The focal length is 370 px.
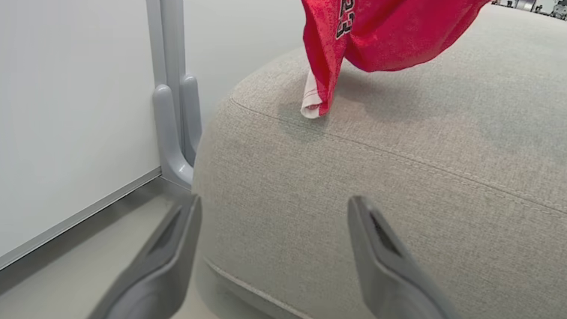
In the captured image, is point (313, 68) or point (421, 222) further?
point (313, 68)

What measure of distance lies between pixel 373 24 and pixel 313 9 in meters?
0.066

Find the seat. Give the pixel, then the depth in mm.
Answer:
(495, 176), 294 mm

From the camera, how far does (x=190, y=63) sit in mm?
680

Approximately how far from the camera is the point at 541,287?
0.271 meters

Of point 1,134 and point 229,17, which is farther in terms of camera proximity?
point 229,17

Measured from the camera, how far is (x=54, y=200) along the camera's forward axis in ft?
1.683

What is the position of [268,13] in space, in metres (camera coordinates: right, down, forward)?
(-0.034, -0.327, 0.846)

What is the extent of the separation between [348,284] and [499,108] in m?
0.216

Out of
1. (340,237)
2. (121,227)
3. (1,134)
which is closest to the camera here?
(340,237)

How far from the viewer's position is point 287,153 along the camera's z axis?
34.8cm

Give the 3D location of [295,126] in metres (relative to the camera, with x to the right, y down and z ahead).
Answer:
(0.011, -0.032, 0.353)

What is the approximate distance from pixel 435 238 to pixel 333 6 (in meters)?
0.209

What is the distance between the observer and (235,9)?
29.23 inches

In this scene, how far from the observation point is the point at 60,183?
1.686 ft

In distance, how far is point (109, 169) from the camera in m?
0.586

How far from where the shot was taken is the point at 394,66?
344 mm

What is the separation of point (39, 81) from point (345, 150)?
1.272 feet
